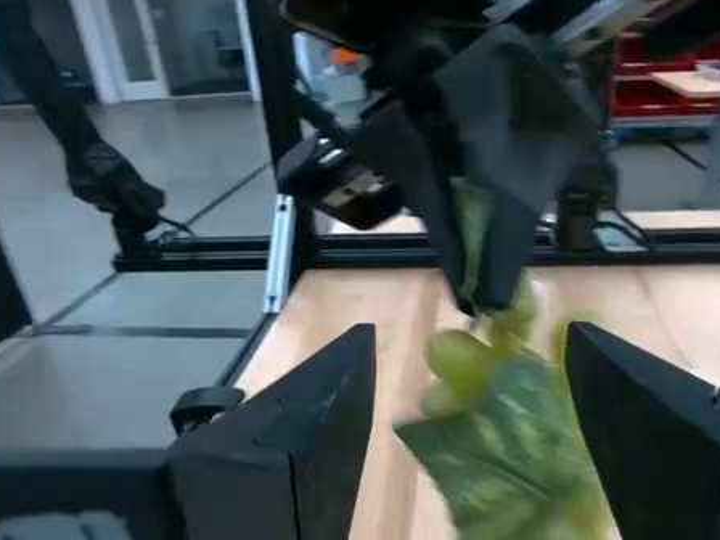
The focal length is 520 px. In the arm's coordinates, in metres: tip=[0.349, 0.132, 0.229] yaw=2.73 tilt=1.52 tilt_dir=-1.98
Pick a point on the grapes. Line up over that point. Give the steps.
Grapes: at (466, 364)
Where the gripper would land: (480, 523)
Offset right in the picture ≈ 0.000 m
Offset up in the picture ≈ 0.028 m
Picture right, in the arm's axes = (cos(yaw), sin(yaw)) = (cos(2.73), sin(2.73)) = (-0.916, 0.400)
Picture up, in the arm's axes = (-sin(yaw), cos(yaw)) = (-0.400, -0.916)
Move = offset right × picture right + offset up × picture up = 0.000 × (-0.916, 0.400) + 0.028 × (-0.400, -0.916) = (-0.011, -0.026) m
Target = tip + move = (0.349, 0.132) + (-0.011, -0.026) = (0.338, 0.106) m
Length of the move = √((-0.011)² + (-0.026)²) = 0.028 m
Lined up already (within 0.02 m)? 0.028 ≥ 0.02, so no
